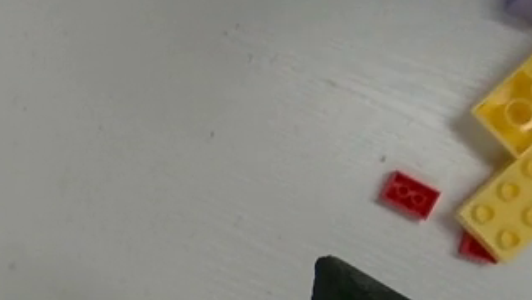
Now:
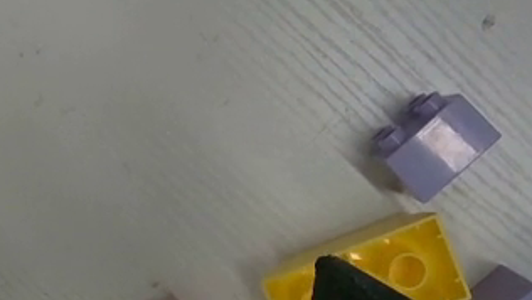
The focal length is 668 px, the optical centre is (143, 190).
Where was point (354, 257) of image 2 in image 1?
[529, 69]
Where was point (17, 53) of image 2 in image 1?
[223, 33]
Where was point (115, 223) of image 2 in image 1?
[337, 125]
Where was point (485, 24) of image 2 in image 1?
out of view
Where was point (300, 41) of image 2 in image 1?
out of view
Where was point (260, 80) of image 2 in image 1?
out of view
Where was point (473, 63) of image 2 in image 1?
out of view
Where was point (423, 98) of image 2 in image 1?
out of view
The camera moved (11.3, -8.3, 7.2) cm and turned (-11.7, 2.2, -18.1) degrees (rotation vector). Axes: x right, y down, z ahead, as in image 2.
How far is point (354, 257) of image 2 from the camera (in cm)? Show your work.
Same point in image 1: (529, 69)
Lens distortion: small
With the camera's turn undone = (529, 69) rotated by (11.7, -2.2, 18.1) degrees = (550, 56)
Disparity in y = 56 - 257 = -201 px
Pixels from centre = 56 - 190 = -134 px
Depth = (focal length × move down - pixels from centre × move ahead) / disparity = (668 × (-8.3) - (-134) × 7.2) / (-201) = (-5544.4 - (-964.8)) / (-201) = -4579.6 / (-201) = 22.8 cm
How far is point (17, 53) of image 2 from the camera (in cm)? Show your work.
Same point in image 1: (223, 33)
Lens distortion: small
With the camera's turn undone = (223, 33) rotated by (11.7, -2.2, 18.1) degrees = (272, -85)
Disparity in x = 272 - 17 = 255 px
Pixels from centre = 272 - 143 = 129 px
Depth = (focal length × move right - pixels from centre × move ahead) / disparity = (668 × 11.3 - 129 × 7.2) / 255 = (7548.4 - 928.8) / 255 = 6619.6 / 255 = 26.0 cm
